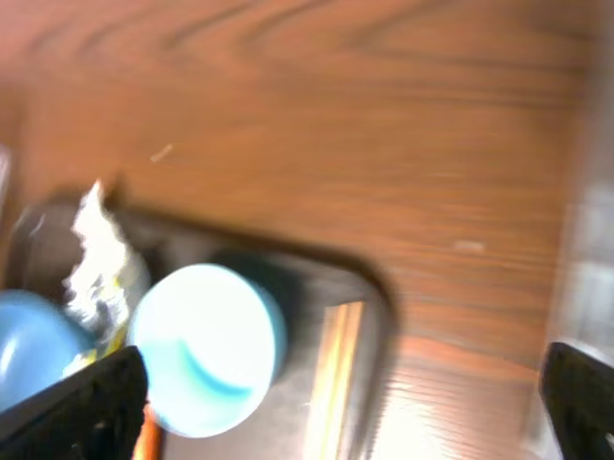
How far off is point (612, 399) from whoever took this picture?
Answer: Roughly 6.9 cm.
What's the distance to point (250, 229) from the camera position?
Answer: Roughly 35.8 cm.
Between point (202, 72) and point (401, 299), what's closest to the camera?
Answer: Point (401, 299).
